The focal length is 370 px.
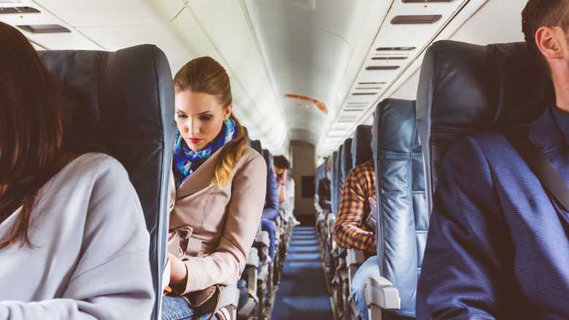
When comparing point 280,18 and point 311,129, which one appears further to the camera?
point 311,129

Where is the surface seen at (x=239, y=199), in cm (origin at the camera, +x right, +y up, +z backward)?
(-23, -20, -190)

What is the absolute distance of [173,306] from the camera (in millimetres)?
1562

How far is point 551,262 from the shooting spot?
105 cm

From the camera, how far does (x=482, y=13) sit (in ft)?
9.59

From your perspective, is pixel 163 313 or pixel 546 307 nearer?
pixel 546 307

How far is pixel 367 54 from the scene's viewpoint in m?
4.41

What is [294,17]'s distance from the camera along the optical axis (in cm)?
509

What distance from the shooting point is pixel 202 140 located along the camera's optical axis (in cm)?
205

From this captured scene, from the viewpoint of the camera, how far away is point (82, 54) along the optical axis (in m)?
1.39

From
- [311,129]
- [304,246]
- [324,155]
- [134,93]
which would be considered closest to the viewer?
[134,93]

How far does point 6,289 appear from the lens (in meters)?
0.91

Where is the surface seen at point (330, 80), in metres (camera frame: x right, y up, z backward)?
(0.95, 1.63, -7.48)

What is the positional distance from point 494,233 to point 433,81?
595 millimetres

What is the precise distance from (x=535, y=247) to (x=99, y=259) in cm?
123

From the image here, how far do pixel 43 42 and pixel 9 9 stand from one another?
610 millimetres

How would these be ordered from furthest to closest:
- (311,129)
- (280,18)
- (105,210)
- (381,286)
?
(311,129) → (280,18) → (381,286) → (105,210)

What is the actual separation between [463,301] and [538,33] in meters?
0.91

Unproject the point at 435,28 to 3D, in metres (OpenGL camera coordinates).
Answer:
(1.49, 1.30, -3.62)

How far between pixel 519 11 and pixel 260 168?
1.94 meters

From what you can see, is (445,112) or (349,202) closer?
(445,112)

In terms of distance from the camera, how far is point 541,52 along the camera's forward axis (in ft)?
4.07

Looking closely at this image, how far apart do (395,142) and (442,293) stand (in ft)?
4.20
